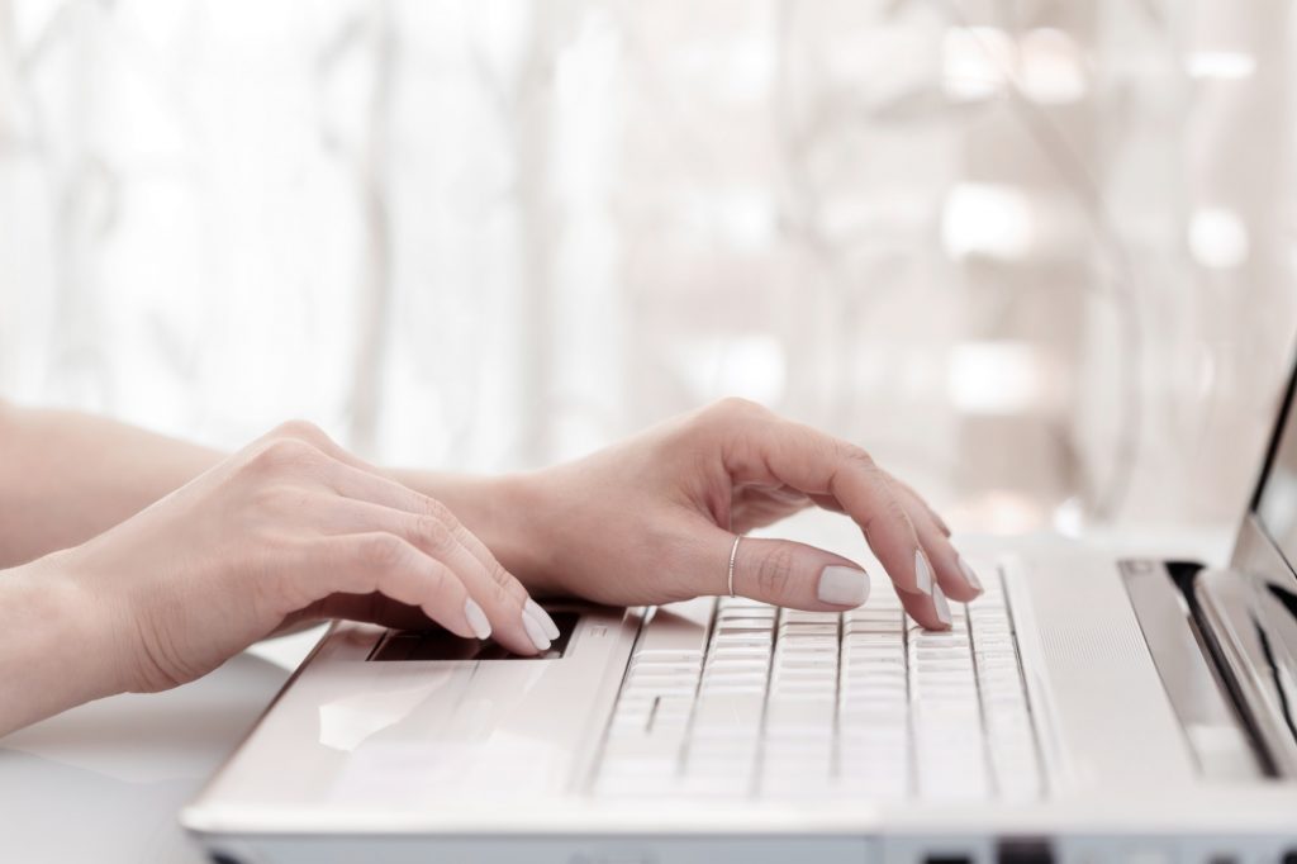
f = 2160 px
Query: Give me the range from the camera to the laptop keyboard located at column 821, row 705.
Result: Measured from the camera, the laptop keyboard located at column 821, row 705 is 0.576 m away.
